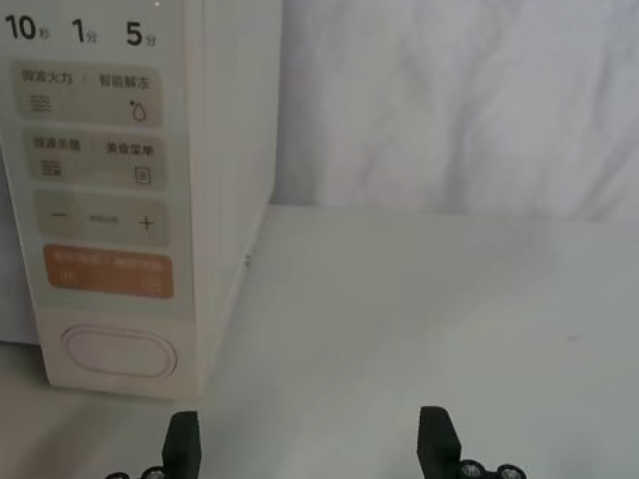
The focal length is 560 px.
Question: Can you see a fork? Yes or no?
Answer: No.

Question: Give a pixel on a button, and its distance along the optical axis in m. It may not be in the frame, in which case answer "none".
Answer: (118, 354), 0.26 m

